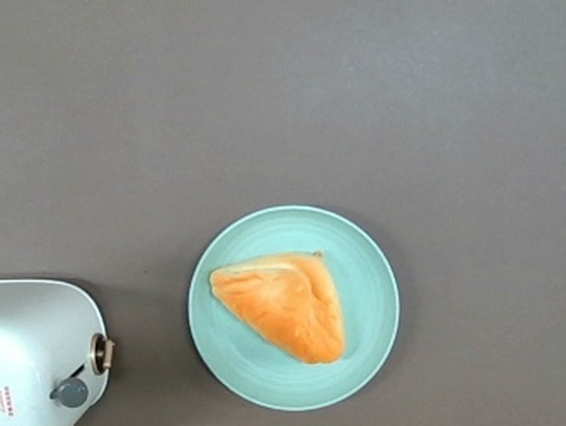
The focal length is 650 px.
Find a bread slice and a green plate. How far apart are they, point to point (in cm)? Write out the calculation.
Bread slice: at (282, 294), depth ≈ 58.6 cm
Green plate: at (248, 364), depth ≈ 64.2 cm
Difference in the image plane ≈ 8.0 cm
Depth difference = 64.2 − 58.6 = 5.6 cm
Distance = √(difference in the image plane² + depth difference²) = √(8.0² + 5.6²) = 9.8 cm
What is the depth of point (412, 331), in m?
0.64
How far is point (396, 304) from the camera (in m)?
0.61
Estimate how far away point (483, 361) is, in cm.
64.0
